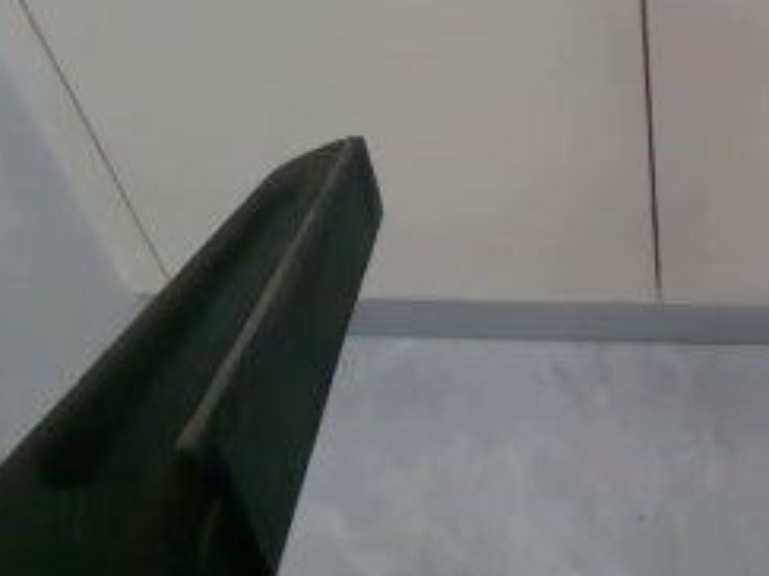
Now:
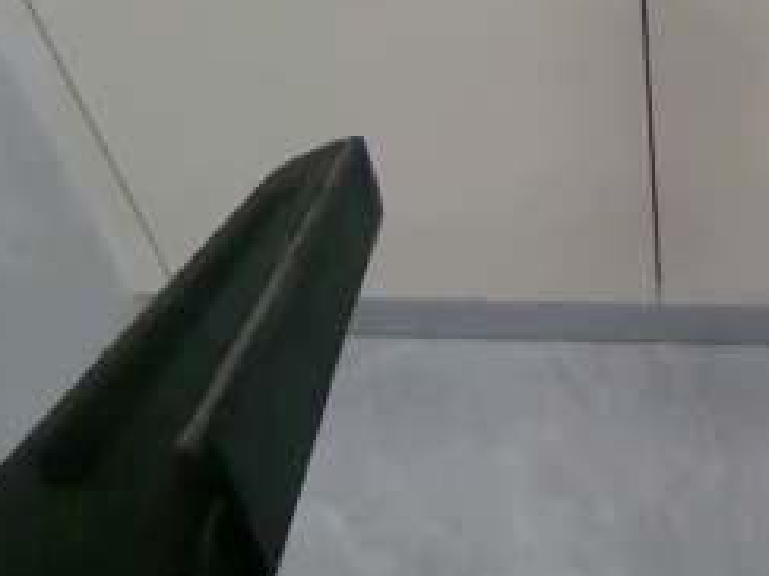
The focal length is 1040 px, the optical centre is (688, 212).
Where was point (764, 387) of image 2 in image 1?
[764, 387]
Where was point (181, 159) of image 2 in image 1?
[178, 159]
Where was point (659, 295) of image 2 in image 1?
[659, 296]
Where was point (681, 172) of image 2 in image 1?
[681, 172]
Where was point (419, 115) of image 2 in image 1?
[417, 114]
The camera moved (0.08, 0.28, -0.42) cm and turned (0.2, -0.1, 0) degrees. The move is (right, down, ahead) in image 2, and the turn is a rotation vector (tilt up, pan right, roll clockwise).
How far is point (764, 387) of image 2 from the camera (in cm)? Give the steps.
Match in image 1: (764, 387)
Lens distortion: small
With the camera's turn undone = (764, 387) rotated by (-0.2, 0.1, 0) degrees = (766, 391)
Shift in y = 391 − 387 = 4 px, too small to triangulate
Depth ≈ 94.7 cm
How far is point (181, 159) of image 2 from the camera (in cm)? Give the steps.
Match in image 1: (178, 159)
Lens distortion: small
With the camera's turn undone = (178, 159) rotated by (-0.2, 0.1, 0) degrees = (180, 163)
Shift in y = 163 − 159 = 4 px, too small to triangulate
Depth ≈ 76.5 cm
